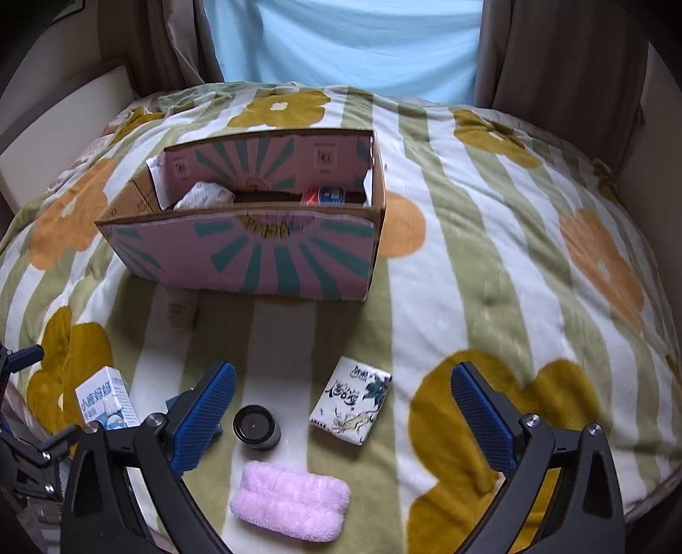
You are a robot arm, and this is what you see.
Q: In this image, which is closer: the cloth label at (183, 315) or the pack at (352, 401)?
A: The pack
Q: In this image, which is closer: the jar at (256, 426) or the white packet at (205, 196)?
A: The jar
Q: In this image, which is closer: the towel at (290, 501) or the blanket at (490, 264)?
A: The towel
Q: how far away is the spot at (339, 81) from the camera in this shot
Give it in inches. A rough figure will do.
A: 32 in
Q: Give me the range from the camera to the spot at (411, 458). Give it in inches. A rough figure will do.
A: 7 in
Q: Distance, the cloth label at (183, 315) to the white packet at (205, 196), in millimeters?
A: 161 mm
